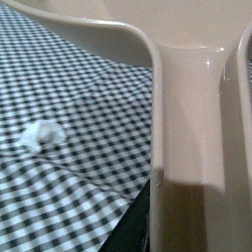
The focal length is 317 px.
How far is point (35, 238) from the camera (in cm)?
34.5
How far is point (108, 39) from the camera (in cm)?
10.7
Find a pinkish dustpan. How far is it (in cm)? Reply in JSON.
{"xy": [204, 0], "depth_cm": 17.6}
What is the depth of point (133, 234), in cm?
7.3
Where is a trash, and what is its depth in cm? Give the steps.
Position in the image: (42, 133)
Edge pixels: (17, 146), (60, 126)
Span in pixels = √((60 − 17)² + (146 − 126)²) = 47 px
Real span ≈ 7.3 cm
Distance = focal length × real span / span in pixels = 317 × 7.3 / 47 = 49.2 cm
